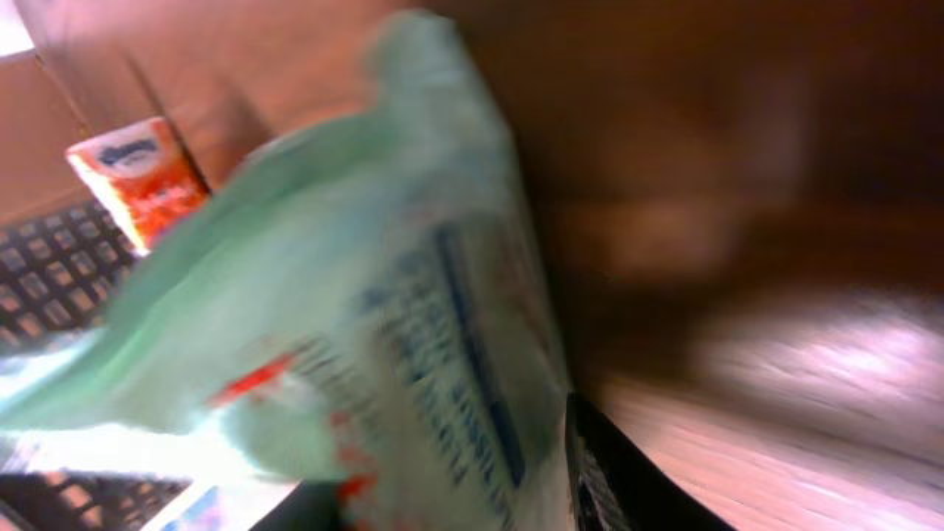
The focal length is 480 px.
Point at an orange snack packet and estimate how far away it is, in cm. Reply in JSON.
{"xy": [129, 162], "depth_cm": 26.8}
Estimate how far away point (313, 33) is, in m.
0.110
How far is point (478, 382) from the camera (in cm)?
7.9
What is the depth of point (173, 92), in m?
0.232
